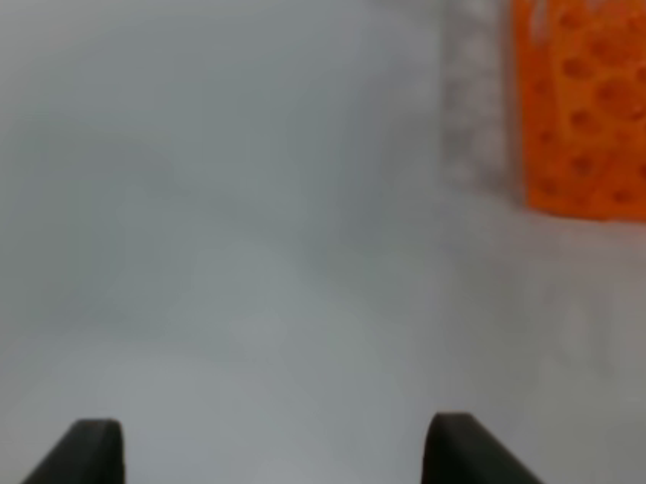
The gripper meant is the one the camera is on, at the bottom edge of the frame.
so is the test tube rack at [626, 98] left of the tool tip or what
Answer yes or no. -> no
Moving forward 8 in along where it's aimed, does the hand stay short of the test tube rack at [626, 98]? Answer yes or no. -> yes
